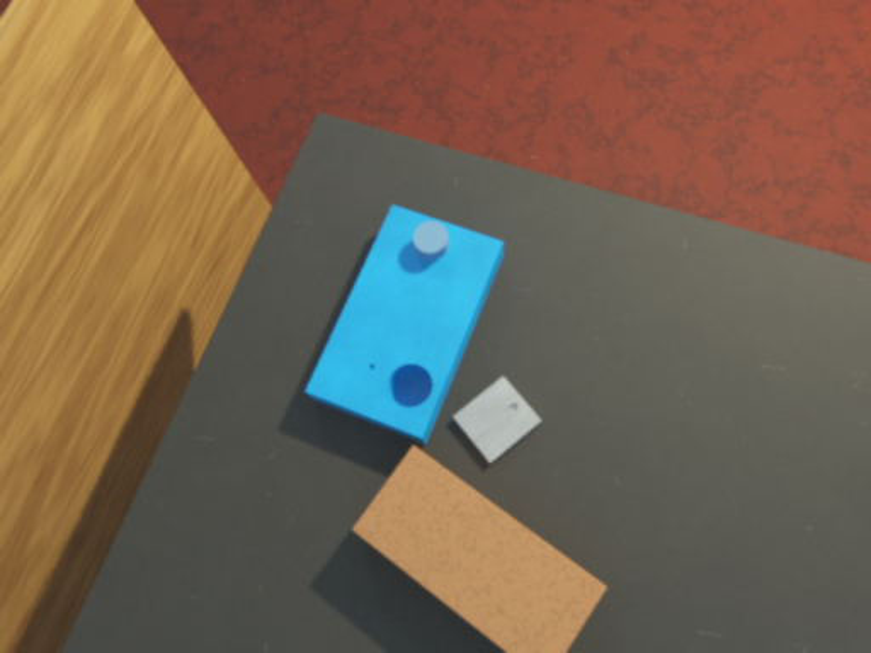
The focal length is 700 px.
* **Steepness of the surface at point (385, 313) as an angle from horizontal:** 0°
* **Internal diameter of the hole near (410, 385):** 43 mm
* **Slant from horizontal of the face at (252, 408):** 0°
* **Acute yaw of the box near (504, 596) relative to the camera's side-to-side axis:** 36°
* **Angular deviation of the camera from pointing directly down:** 19°
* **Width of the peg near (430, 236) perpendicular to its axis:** 35 mm
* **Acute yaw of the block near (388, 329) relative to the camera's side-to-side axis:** 68°
